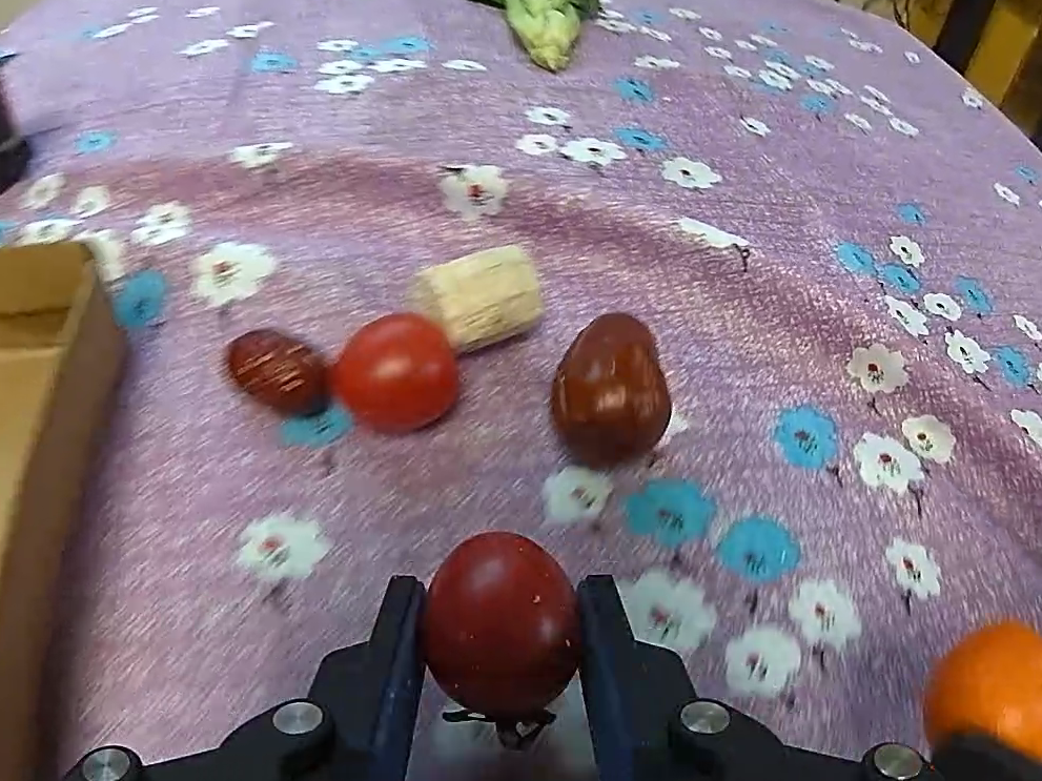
* **the dark red tomato at column 498, row 632 camera range:** 10 cm.
* **the dark red tomato at column 498, row 632_width:** 3 cm.
* **measured distance the green vegetable at column 545, row 6 to the dark red tomato at column 498, row 632:** 35 cm.
* **deeper of the purple flowered cloth at column 942, row 418 and the green vegetable at column 545, row 6:** The green vegetable.
